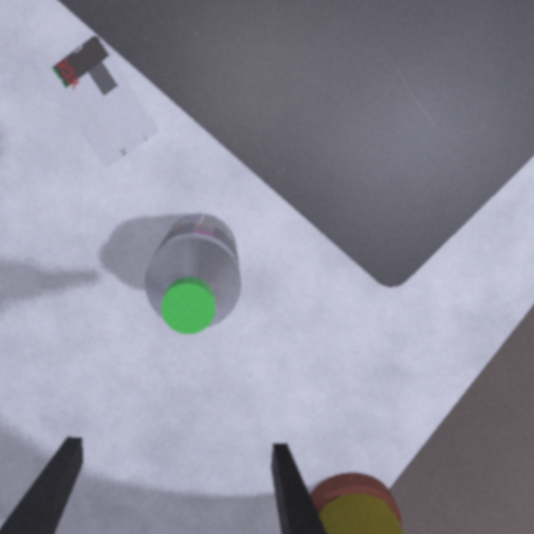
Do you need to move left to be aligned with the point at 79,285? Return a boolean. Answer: true
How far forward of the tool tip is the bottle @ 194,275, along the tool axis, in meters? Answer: 0.127 m
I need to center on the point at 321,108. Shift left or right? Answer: right
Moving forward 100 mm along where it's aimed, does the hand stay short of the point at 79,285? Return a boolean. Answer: true
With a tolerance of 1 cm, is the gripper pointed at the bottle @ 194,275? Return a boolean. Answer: false
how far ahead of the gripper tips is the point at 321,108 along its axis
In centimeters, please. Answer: 25.2 cm
